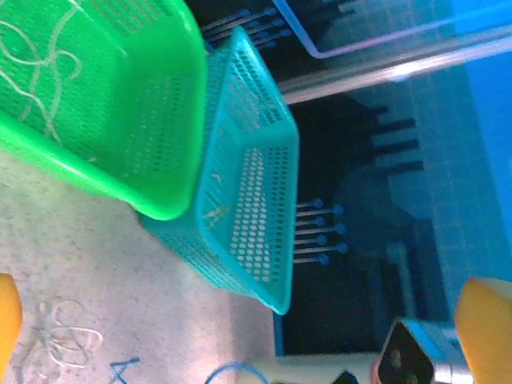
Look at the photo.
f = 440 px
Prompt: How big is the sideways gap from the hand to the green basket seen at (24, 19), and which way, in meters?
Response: Approximately 0.21 m to the left.

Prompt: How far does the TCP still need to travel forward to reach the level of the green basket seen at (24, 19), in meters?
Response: Something like 0.36 m.

